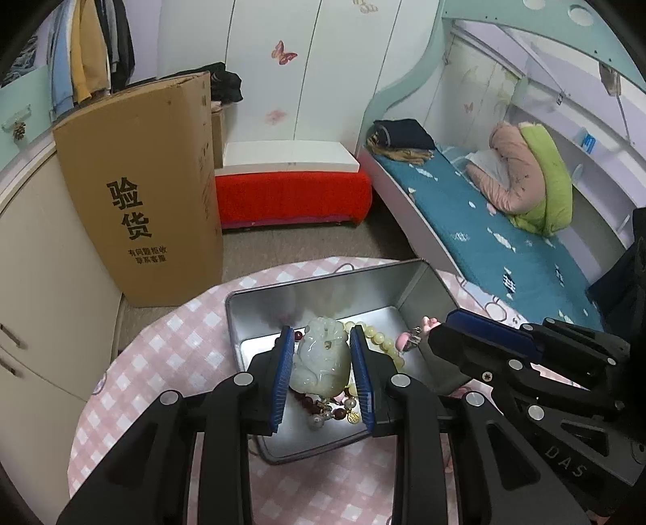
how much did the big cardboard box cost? can't tell from the photo
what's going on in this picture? a black and blue gripper is reaching into a metal tray holding a pale green carved pendant and beads, on a pink checked tablecloth in a bedroom with a bed and a big cardboard box.
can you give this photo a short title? gripper over a tray of beads
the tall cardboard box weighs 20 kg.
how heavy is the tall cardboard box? the tall cardboard box weighs 20 kg.
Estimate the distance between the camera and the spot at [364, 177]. Close to 1.160 m.
